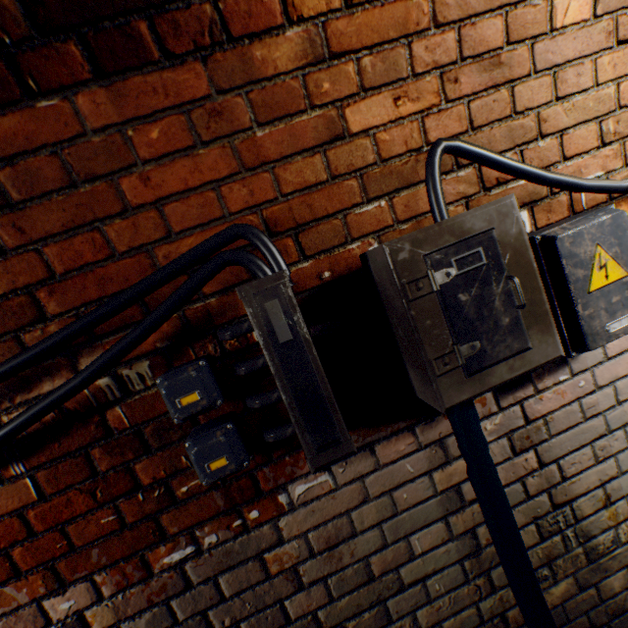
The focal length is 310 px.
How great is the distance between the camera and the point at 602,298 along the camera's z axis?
37.1 inches

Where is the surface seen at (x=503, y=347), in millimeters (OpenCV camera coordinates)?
(497, 89, 821)

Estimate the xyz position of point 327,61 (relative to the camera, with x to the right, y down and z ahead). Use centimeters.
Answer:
(3, -67, 83)

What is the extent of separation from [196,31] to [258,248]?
0.52 metres

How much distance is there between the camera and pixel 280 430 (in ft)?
2.84

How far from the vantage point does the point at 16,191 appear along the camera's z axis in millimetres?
760

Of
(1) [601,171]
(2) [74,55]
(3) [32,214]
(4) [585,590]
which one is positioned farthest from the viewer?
(4) [585,590]

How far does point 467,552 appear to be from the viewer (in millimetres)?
1145

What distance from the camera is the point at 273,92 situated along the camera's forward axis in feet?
2.70

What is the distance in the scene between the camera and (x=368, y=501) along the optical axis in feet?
3.51

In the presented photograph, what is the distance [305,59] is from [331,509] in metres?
1.34

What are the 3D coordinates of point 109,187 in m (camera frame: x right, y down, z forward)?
(-0.52, -0.32, 0.80)

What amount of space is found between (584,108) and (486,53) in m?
0.41

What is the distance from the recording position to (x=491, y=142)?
0.99m

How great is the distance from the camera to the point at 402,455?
108 cm

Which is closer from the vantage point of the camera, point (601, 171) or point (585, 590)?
point (601, 171)

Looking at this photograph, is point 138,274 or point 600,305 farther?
point 600,305

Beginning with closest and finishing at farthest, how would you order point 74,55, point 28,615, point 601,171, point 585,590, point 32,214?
point 74,55 → point 32,214 → point 28,615 → point 601,171 → point 585,590

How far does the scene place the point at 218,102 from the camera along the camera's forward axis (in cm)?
80

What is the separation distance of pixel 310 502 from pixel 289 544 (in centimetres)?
15

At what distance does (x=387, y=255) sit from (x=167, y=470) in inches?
35.4

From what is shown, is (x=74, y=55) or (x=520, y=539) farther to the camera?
(x=520, y=539)

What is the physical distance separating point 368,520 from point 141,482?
29.3 inches
